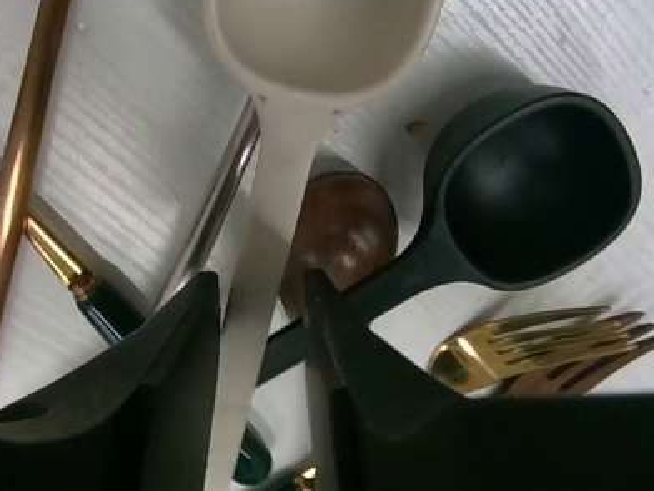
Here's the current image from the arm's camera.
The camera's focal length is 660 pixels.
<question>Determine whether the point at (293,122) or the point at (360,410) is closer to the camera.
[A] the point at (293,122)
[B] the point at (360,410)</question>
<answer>B</answer>
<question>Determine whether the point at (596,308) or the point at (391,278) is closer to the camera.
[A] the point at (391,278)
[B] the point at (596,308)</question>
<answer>A</answer>
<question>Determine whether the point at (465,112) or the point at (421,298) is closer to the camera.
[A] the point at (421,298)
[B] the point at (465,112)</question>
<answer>B</answer>
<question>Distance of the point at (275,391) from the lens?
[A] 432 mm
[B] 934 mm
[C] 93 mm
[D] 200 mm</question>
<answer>D</answer>
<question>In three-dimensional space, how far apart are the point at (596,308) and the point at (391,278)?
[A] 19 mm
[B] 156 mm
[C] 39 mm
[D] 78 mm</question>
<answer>D</answer>
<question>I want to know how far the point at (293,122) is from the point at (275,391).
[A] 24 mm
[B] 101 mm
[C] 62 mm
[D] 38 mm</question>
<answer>B</answer>
